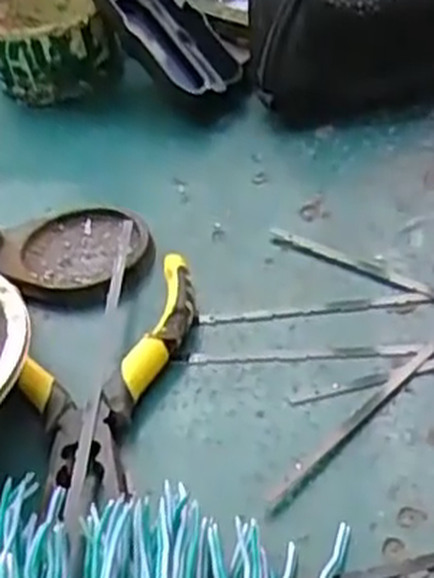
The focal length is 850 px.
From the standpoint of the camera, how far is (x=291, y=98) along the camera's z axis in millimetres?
484

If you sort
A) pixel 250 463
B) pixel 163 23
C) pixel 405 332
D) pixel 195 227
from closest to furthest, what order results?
pixel 250 463
pixel 405 332
pixel 195 227
pixel 163 23

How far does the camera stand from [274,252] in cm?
41.6

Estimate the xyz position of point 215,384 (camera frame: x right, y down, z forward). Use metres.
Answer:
(0.000, 0.040, 0.357)

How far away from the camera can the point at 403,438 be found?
0.320m

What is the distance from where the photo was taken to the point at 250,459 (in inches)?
12.68

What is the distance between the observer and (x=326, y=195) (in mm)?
442

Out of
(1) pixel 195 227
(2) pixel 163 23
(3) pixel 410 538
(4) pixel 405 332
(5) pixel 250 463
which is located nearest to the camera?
(3) pixel 410 538

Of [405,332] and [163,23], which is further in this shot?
[163,23]

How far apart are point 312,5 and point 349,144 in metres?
0.076

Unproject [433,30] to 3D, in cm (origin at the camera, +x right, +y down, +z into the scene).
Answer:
(11.9, -14.0, 47.1)

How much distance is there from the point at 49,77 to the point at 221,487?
1.050ft

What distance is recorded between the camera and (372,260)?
1.319 feet

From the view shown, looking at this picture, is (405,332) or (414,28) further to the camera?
(414,28)

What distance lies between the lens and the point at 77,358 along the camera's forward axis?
0.389 m

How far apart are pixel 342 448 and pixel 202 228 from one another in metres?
0.159

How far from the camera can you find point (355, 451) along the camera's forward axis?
12.52 inches

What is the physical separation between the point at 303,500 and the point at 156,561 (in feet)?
0.210

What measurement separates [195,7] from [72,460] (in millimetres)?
319

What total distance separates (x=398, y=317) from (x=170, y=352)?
10.2 centimetres

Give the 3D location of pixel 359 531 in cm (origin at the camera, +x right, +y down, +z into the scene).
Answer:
(5.1, 8.6, 29.2)

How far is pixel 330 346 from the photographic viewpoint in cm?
36.3

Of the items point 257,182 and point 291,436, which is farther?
point 257,182
